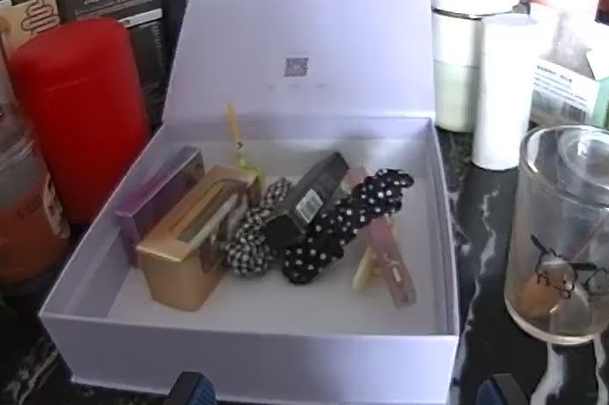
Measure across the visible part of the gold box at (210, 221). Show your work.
Physical span ≈ 10.9 cm
Edge pixels: (152, 299), (248, 171)
Apparent span = √((248 − 152)² + (299 − 171)²) = 160 px
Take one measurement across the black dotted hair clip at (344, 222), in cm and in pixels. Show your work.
Physical span ≈ 10.0 cm
Edge pixels: (283, 273), (406, 173)
Apparent span = √((406 − 283)² + (273 − 173)²) = 159 px
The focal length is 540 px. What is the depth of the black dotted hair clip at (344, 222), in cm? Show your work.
Depth = focal length × physical span / apparent span = 540 × 10.0 / 159 = 34.0 cm
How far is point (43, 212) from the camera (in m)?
0.33
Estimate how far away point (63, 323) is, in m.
0.25
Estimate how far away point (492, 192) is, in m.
0.42
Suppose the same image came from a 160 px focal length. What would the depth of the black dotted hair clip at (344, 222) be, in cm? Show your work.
Depth = focal length × physical span / apparent span = 160 × 10.0 / 159 = 10.1 cm
